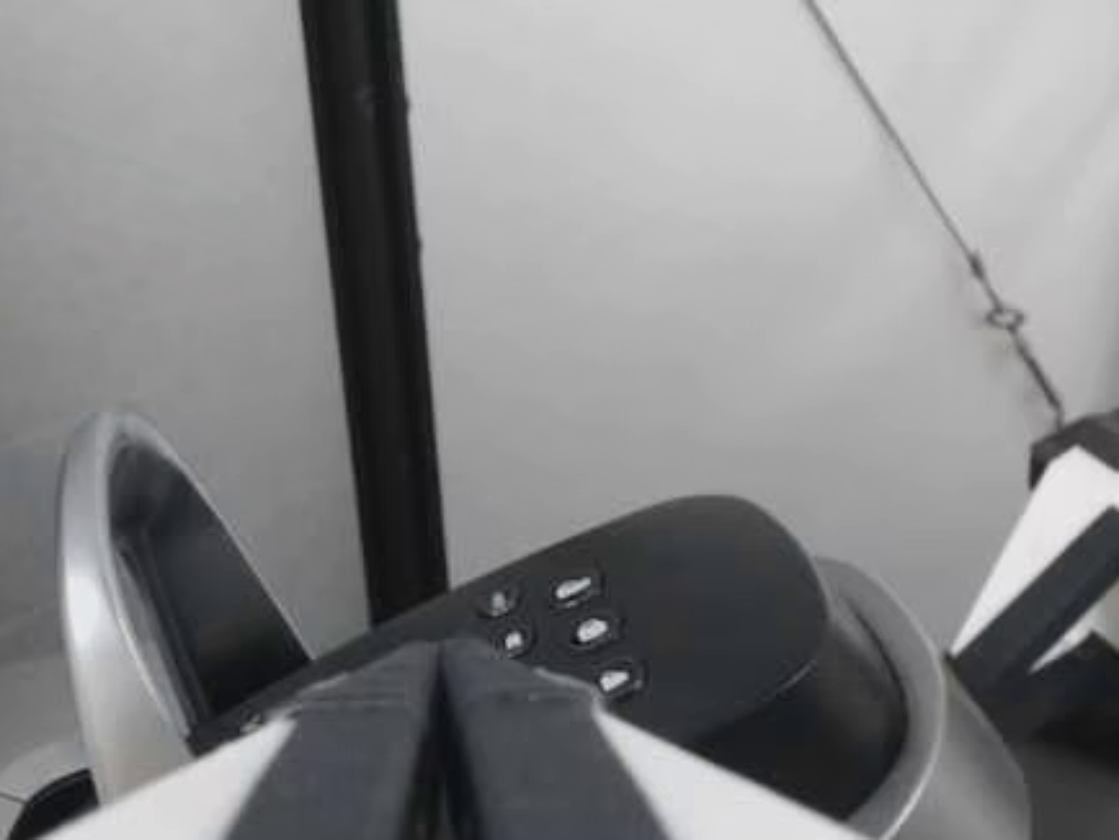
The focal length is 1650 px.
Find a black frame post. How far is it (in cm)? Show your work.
Position in the image: (357, 65)
Endpoints: (335, 311), (422, 302)
Span in the image = √((422 − 335)² + (311 − 302)²) = 87 px
Actual span ≈ 2.5 cm
Distance = focal length × actual span / span in the image = 1650 × 2.5 / 87 = 47.4 cm
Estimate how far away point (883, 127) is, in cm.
65.1
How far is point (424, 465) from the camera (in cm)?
50.2
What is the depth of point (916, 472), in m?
0.759
